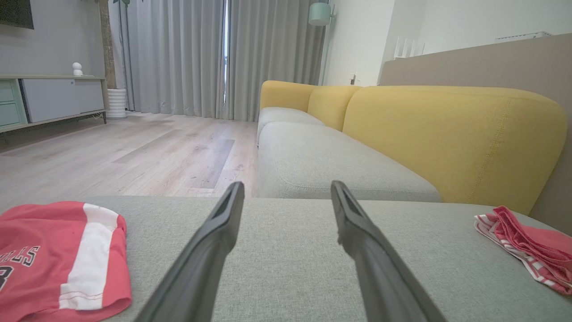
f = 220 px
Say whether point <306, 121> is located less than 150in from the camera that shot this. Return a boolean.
true
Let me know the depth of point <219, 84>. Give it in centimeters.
336.5cm
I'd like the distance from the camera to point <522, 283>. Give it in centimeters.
26.8cm
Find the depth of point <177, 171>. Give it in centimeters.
141.0cm
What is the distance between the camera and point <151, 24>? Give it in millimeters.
2967mm
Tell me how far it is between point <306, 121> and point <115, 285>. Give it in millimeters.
1633mm
